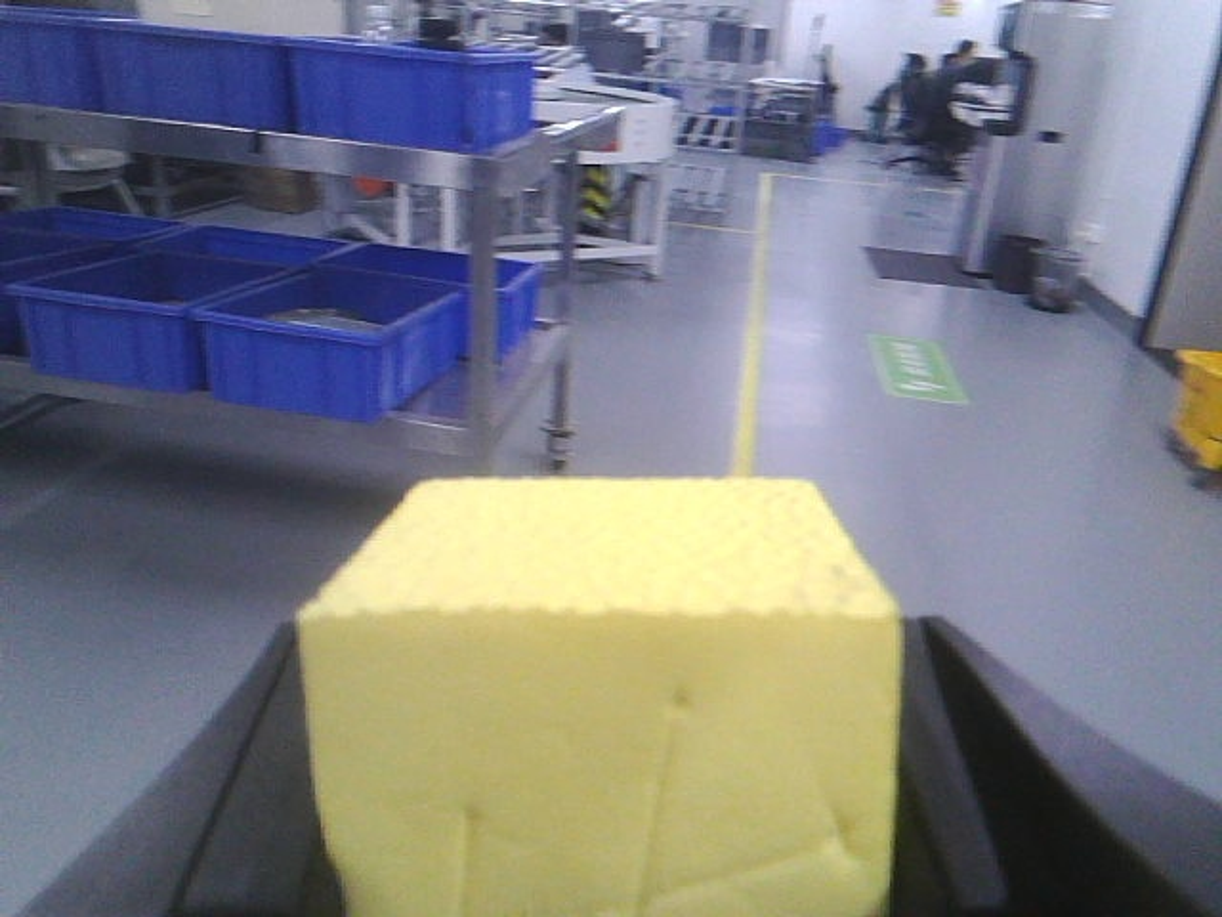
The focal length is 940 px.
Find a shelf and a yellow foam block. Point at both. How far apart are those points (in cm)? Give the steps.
Shelf: pixel (478, 268), depth ≈ 170.2 cm
Yellow foam block: pixel (602, 709), depth ≈ 7.6 cm
Offset in the image plane ≈ 39.2 cm
Depth offset = 170.2 - 7.6 = 162.6 cm
Total distance = √(offset in the image plane² + depth offset²) = √(39.2² + 162.6²) = 167.3 cm
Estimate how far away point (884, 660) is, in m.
0.08
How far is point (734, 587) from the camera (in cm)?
7.8
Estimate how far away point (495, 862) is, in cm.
8.0
